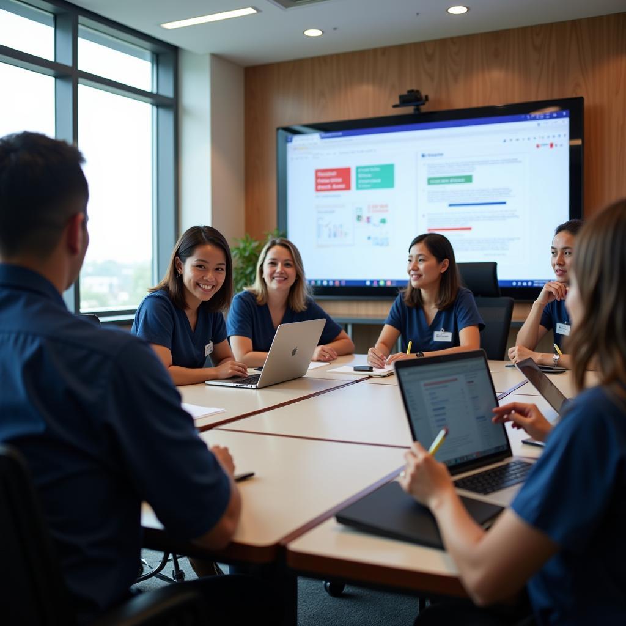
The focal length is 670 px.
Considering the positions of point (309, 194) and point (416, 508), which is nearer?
point (416, 508)

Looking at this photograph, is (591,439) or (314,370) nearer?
(591,439)

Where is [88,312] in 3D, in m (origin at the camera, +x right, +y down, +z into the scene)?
(-1.64, 0.00, 4.90)

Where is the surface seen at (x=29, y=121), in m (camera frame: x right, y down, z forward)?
(-1.93, -1.30, 4.56)

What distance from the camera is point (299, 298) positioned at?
3666 millimetres

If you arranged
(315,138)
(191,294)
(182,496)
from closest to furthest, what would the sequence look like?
(182,496) < (191,294) < (315,138)

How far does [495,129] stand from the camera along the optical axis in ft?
16.2

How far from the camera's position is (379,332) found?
562 cm

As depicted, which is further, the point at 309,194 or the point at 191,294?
the point at 309,194

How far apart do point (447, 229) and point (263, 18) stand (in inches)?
80.4

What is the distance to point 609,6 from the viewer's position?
454 cm

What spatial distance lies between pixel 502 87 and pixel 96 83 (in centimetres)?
301

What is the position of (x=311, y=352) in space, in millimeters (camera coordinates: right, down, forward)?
(-7, 171, 2908)

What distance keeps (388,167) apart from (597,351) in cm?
457

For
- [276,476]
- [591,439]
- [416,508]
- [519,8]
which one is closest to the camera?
[591,439]

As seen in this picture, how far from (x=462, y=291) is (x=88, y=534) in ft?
9.12

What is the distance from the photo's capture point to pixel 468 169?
5.05m

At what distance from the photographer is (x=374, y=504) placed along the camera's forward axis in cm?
126

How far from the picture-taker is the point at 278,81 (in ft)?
19.2

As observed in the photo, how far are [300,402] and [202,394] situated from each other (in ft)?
1.33

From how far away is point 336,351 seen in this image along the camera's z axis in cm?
364

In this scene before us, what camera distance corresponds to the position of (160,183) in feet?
18.9

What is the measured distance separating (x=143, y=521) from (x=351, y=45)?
4897 mm
